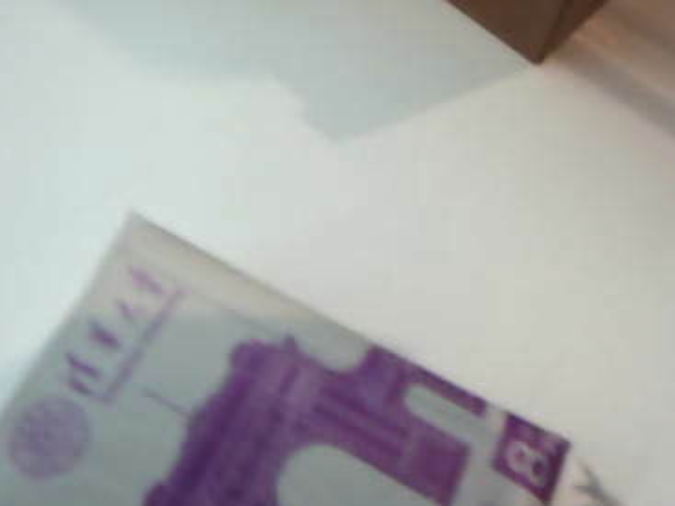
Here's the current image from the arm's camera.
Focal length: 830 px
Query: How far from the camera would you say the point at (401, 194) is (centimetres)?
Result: Roughly 17.4 centimetres.
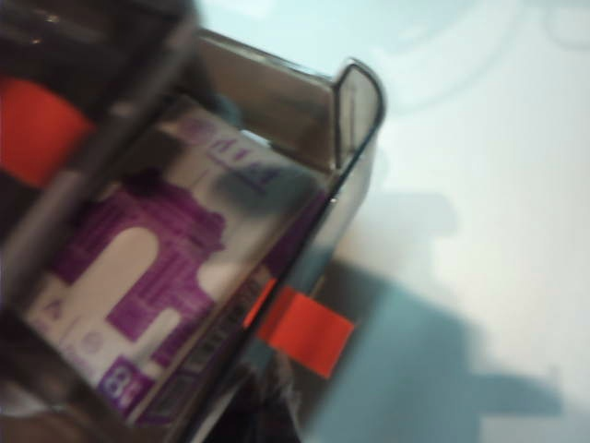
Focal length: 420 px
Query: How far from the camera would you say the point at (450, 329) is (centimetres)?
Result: Roughly 21.4 centimetres.
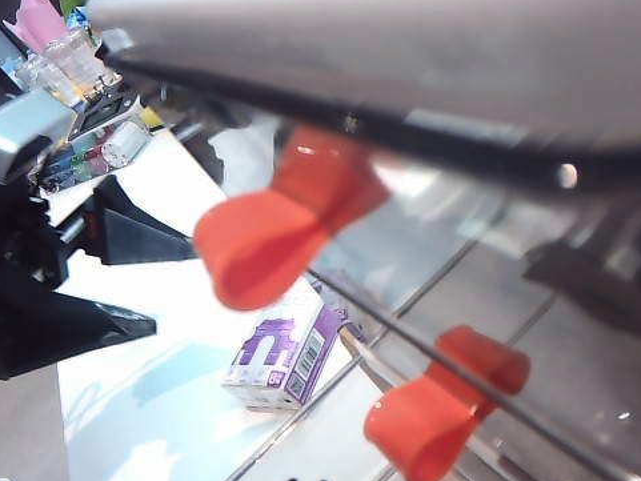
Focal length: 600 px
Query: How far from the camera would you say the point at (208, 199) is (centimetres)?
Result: Roughly 68.7 centimetres.
